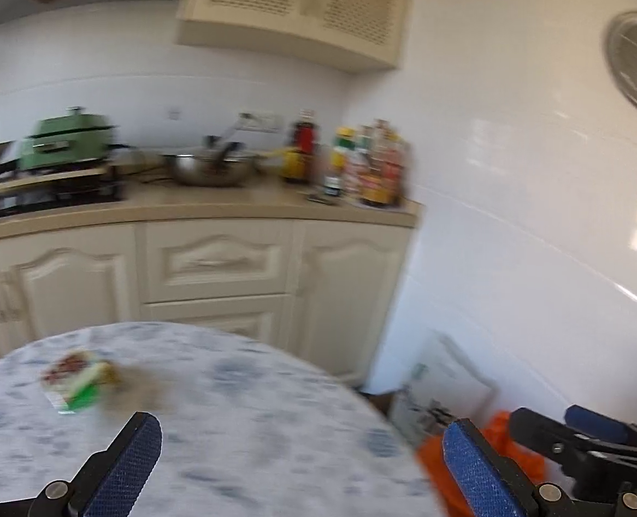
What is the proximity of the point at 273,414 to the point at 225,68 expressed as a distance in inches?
50.61

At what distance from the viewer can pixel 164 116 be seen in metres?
1.133

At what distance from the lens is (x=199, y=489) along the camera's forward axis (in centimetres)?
22.0

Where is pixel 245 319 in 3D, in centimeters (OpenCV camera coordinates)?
(-20.9, 17.3, 95.9)

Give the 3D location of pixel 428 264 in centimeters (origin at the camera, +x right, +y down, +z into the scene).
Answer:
(35.1, 1.1, 107.3)

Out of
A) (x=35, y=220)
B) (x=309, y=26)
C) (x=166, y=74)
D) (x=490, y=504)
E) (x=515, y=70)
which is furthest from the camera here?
(x=166, y=74)

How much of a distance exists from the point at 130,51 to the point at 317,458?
1.388 meters

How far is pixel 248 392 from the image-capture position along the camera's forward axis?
34.4cm

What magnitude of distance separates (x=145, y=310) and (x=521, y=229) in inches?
39.03

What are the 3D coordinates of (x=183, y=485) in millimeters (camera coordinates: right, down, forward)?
(-111, 181, 220)

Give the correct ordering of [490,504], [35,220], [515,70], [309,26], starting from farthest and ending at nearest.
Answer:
[309,26] > [515,70] > [35,220] > [490,504]

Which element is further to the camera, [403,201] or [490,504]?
[403,201]

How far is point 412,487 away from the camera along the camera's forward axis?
0.253 m

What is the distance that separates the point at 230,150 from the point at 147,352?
0.574 meters

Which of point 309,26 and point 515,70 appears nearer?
point 515,70

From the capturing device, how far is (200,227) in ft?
2.622

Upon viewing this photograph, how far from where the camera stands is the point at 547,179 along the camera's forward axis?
699 millimetres

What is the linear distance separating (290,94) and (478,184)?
2.779 ft

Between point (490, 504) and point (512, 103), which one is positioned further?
point (512, 103)

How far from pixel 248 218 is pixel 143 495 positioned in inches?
27.99

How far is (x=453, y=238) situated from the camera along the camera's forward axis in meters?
0.982

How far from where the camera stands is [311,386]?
0.370m

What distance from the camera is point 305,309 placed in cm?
104.5
